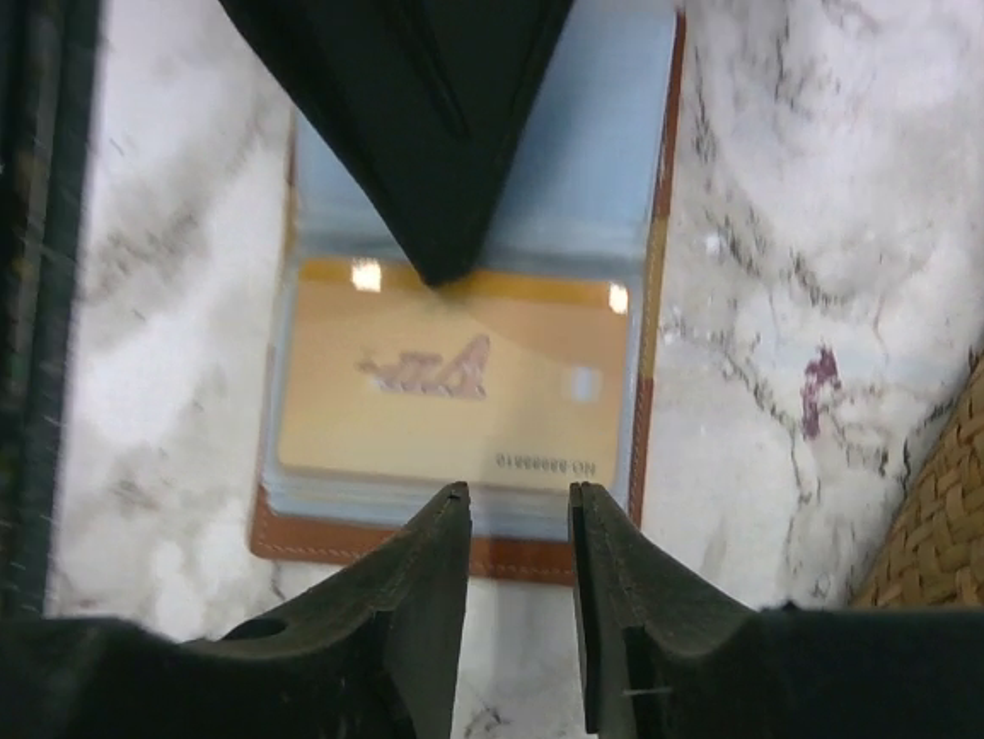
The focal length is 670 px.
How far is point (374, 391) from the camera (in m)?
0.170
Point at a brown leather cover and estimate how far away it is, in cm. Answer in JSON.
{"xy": [277, 536], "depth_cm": 18.3}
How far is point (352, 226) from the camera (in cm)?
17.9
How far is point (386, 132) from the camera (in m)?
0.130
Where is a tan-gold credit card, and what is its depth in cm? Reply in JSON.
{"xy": [485, 381], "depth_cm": 17.0}
